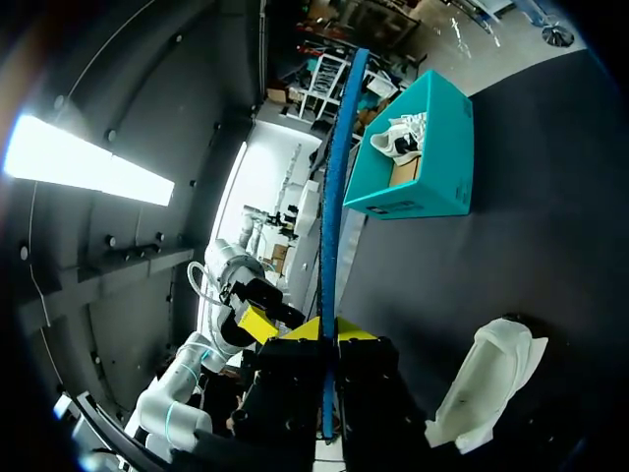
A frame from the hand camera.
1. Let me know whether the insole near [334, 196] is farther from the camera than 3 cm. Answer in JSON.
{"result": true}
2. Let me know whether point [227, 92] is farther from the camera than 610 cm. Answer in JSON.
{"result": false}
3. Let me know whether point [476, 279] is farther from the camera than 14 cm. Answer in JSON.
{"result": true}
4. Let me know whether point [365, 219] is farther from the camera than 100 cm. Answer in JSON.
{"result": false}
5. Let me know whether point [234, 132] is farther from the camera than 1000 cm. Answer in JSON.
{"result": false}
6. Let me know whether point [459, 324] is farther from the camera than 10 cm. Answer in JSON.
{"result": true}
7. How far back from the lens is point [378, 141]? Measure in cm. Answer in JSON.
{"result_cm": 56.8}
